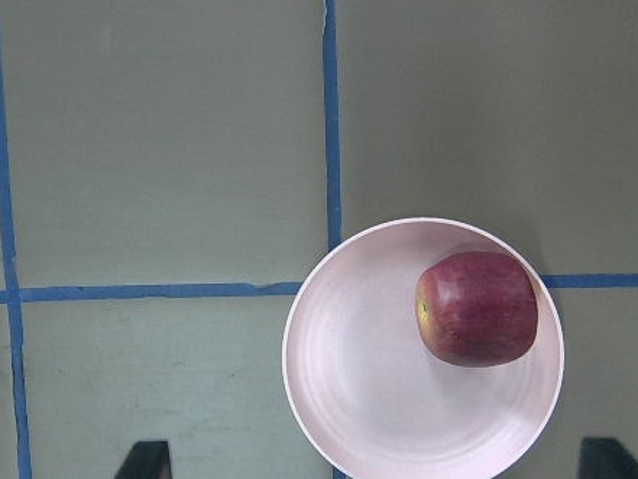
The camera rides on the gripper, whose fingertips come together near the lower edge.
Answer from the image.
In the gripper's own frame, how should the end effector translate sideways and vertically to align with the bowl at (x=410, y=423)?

right by 4.5 cm and down by 12.6 cm

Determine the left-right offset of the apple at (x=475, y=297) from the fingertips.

right by 7.6 cm

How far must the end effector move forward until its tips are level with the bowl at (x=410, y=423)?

32.5 cm

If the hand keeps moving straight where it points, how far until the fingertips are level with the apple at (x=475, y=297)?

26.2 cm

